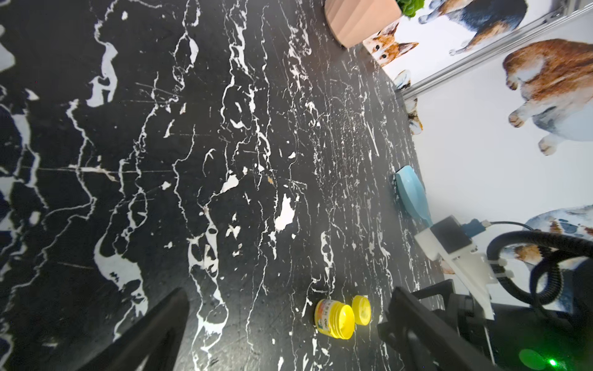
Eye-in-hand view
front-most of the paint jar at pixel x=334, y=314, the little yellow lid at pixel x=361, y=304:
The paint jar.
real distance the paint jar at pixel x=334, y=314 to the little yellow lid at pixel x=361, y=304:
8.5 centimeters.
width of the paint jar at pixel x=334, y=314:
4.3 centimeters.
